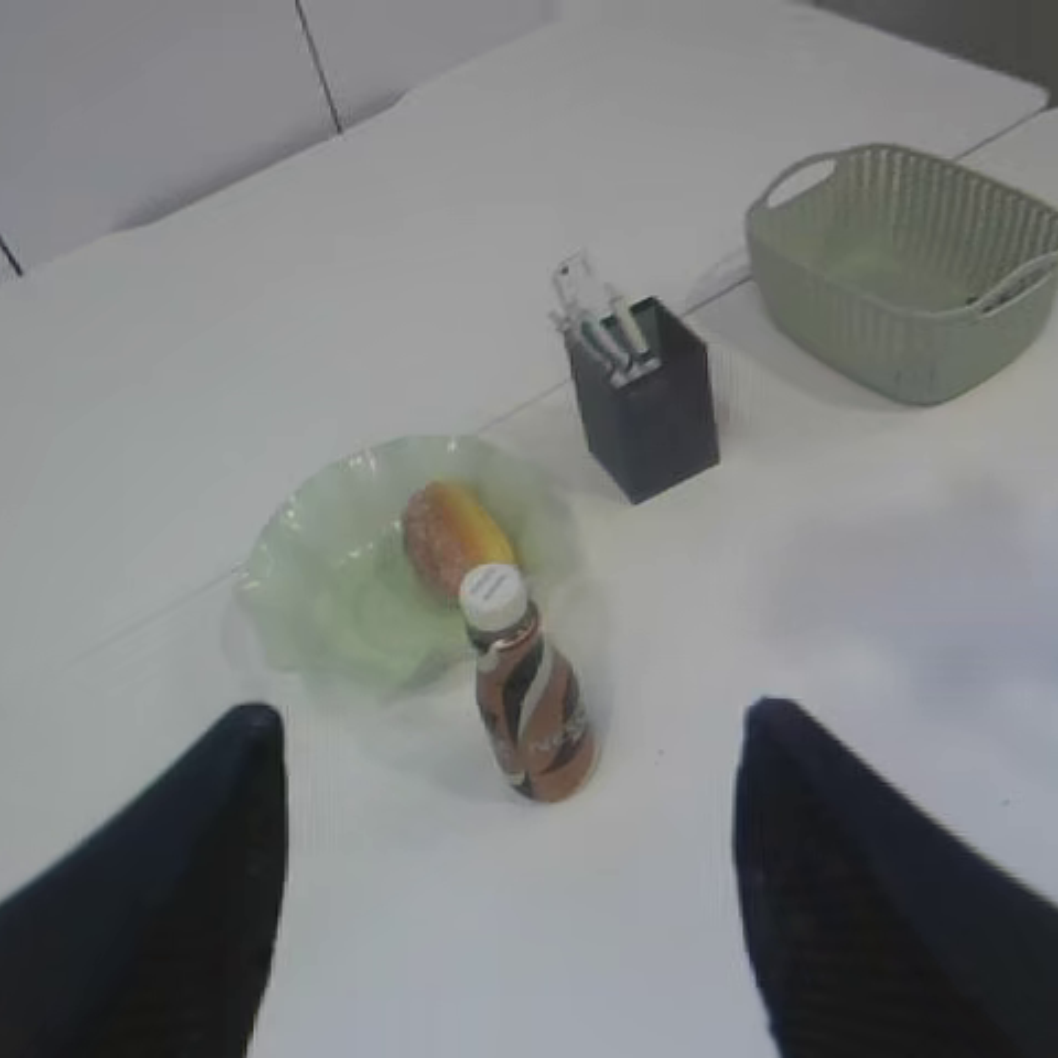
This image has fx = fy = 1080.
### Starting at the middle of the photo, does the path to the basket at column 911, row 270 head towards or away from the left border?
Away from.

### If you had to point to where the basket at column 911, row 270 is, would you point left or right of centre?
Right.

